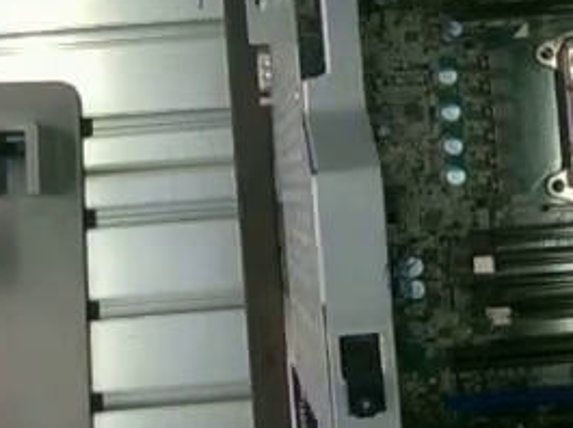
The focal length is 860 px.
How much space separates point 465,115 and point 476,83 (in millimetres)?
14

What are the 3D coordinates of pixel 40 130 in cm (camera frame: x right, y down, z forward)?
(-9.7, -3.3, 33.1)

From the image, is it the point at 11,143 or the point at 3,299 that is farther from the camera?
the point at 3,299

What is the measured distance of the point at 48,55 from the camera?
14.42 inches

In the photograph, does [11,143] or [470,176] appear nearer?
[11,143]

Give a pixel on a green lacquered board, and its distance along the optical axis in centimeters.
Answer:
(487, 57), 35.9 centimeters

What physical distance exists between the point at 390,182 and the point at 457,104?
0.141 ft

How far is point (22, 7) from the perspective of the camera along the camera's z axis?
1.197 ft

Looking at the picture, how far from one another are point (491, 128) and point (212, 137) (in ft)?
0.388

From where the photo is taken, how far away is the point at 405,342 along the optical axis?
0.363 m

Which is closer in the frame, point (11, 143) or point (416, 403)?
point (11, 143)

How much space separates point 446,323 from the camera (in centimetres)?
36.3

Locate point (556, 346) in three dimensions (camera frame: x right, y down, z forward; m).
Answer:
(0.112, 0.055, 0.366)

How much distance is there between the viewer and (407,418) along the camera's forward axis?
0.363 metres

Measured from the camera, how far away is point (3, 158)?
13.69 inches

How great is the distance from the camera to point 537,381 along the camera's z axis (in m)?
0.366

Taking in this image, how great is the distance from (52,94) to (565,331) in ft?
0.782

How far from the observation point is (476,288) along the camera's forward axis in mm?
361
